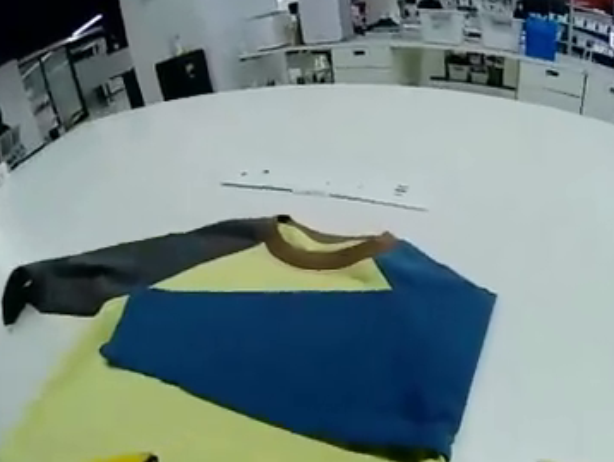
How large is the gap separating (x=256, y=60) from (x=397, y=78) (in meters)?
1.29

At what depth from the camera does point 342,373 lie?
0.742 feet

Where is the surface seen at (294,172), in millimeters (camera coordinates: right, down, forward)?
(-19, -83, 510)

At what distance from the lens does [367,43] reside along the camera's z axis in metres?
2.03

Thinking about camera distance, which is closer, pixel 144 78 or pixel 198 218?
pixel 198 218

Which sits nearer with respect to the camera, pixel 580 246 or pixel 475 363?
pixel 475 363

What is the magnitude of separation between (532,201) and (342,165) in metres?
0.26

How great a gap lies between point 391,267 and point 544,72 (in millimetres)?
2000

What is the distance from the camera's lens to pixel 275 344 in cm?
25.8

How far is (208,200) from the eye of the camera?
0.49 m

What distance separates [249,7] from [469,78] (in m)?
2.85

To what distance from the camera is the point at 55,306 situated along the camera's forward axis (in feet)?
1.16

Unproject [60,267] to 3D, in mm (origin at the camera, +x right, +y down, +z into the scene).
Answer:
(-341, 33, 416)

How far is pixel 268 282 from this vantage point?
0.32 metres

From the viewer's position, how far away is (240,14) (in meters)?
2.62

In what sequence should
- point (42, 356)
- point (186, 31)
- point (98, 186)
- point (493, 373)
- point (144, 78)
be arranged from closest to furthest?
point (493, 373), point (42, 356), point (98, 186), point (186, 31), point (144, 78)

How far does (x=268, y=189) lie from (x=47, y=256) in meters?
0.37

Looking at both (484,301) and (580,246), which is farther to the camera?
(580,246)

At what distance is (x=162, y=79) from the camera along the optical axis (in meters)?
2.52

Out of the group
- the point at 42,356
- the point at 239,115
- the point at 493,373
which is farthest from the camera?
the point at 239,115

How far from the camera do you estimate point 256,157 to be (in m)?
0.59

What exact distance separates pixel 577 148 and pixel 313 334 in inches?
23.24

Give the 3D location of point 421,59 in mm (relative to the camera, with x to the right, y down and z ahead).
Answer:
(849, -1387, 2527)
